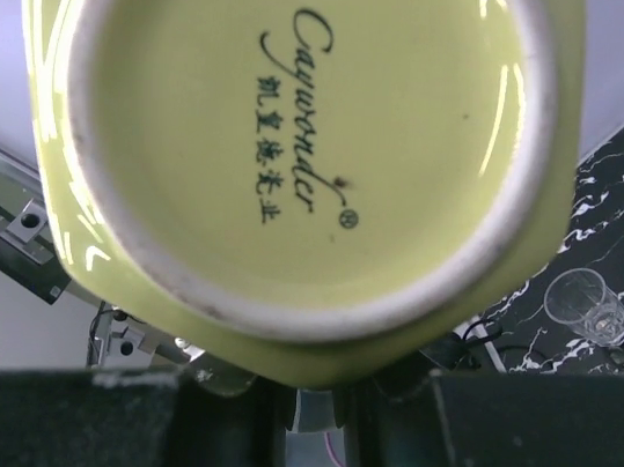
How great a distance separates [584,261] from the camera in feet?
1.788

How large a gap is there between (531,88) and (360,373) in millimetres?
54

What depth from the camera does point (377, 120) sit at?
0.070 m

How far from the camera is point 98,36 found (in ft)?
0.213

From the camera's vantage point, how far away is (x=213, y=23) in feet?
0.223

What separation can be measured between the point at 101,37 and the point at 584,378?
0.234 feet

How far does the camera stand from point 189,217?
69 mm

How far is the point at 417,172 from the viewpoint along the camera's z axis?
71 millimetres

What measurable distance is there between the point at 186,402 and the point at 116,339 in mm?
923

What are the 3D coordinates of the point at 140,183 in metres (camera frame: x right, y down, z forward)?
(-0.025, -0.007, 0.068)

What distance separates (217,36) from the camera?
0.223ft

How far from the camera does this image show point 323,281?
0.069 meters

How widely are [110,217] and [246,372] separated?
0.034m

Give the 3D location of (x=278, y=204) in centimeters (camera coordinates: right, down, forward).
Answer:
(-0.5, -0.4, 6.9)

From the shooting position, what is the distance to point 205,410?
0.041 metres

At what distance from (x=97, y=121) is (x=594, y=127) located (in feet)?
2.471

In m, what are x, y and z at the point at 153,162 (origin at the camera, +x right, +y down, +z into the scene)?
(-0.024, -0.011, 0.068)

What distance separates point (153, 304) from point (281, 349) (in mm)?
21
